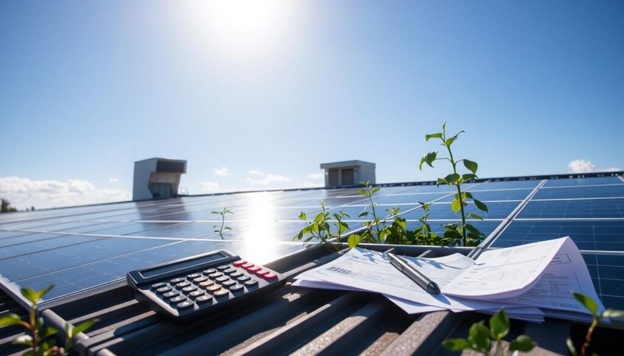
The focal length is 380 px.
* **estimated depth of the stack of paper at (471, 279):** 16.3 in
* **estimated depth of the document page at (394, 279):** 17.4 in
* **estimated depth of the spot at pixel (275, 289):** 17.2 in
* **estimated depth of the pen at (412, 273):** 17.3 in
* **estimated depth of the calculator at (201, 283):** 16.9 in
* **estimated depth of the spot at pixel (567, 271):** 15.9 in
